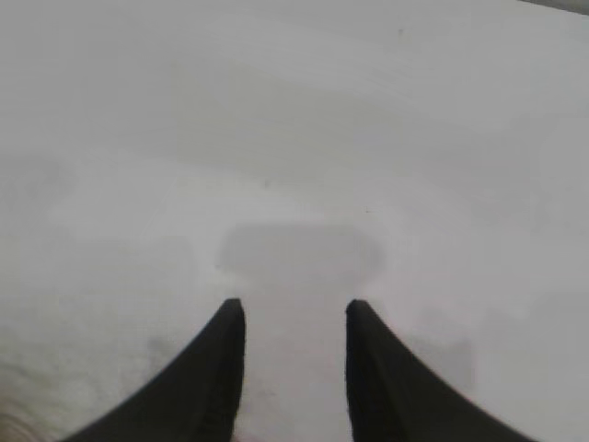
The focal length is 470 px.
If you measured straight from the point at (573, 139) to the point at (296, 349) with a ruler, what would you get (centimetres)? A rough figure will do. 18 centimetres
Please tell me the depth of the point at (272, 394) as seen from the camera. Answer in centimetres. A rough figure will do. 23 centimetres
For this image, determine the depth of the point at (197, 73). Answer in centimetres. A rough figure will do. 26 centimetres
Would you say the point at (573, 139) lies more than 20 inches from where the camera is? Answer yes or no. no
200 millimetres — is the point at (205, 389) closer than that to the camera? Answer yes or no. yes
